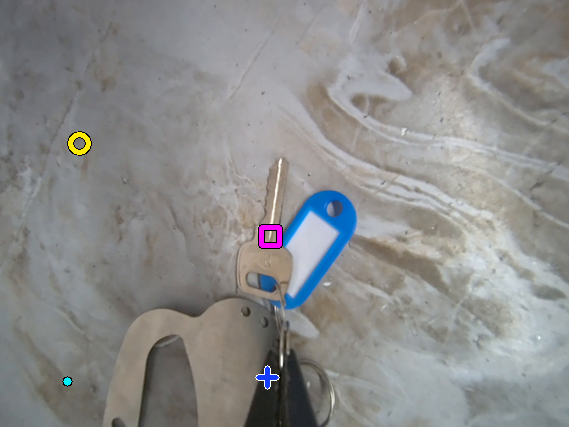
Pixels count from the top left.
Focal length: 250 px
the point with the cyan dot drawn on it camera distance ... 0.12 meters
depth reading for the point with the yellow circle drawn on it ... 0.12 meters
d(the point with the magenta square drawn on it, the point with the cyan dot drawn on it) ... 0.13 meters
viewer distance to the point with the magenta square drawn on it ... 0.11 meters
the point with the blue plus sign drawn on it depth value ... 0.08 meters
